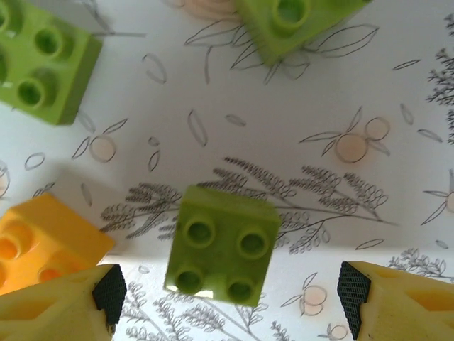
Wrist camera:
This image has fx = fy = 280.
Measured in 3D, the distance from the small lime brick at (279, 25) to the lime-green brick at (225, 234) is 0.06 meters.
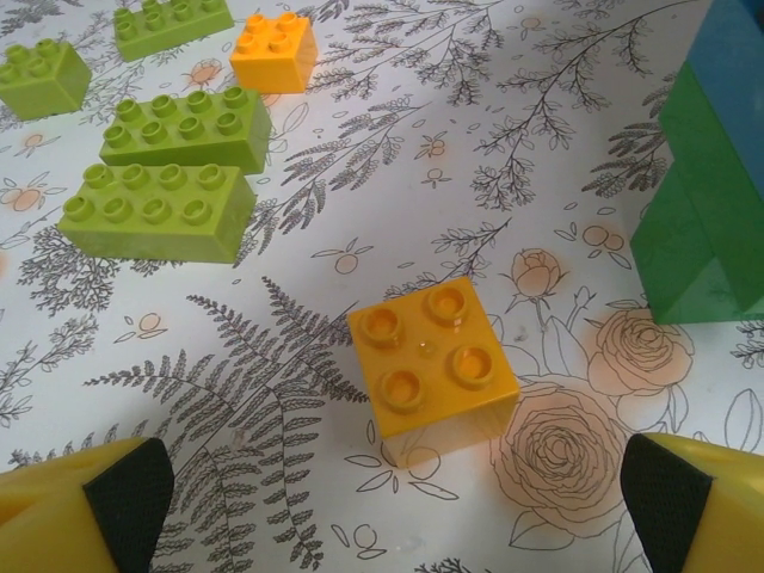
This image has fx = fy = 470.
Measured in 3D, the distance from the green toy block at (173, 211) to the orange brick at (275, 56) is 0.09 meters.
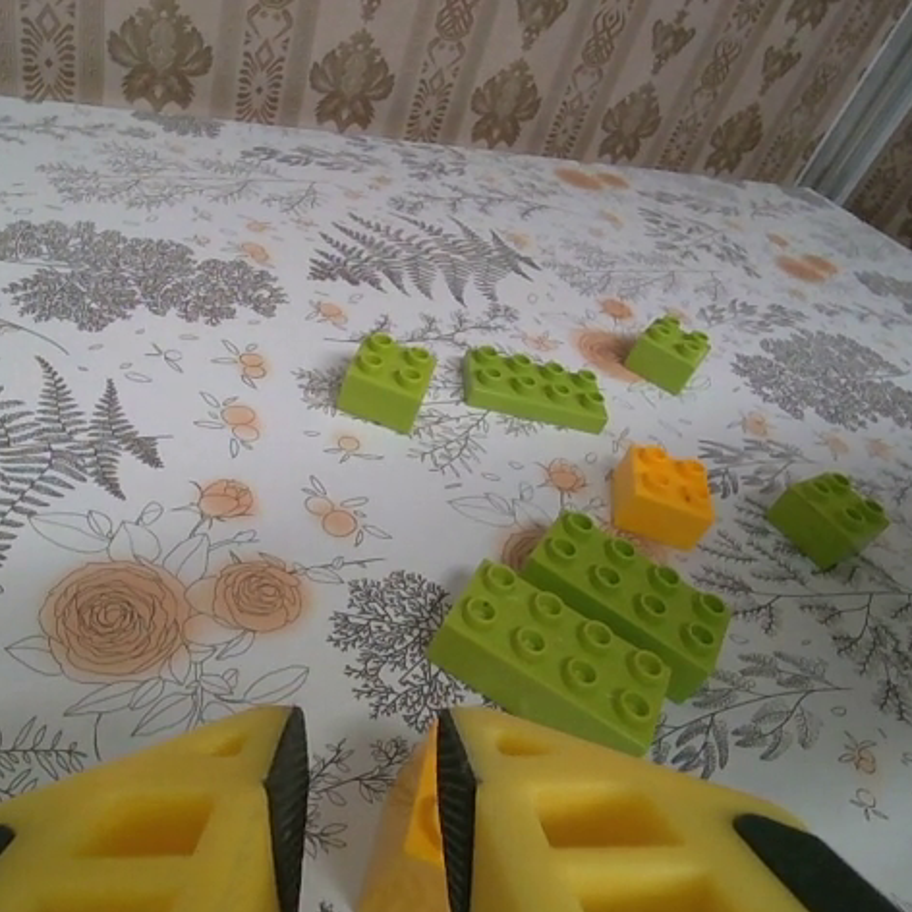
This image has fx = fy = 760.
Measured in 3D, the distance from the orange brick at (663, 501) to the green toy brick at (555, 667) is 0.10 meters.
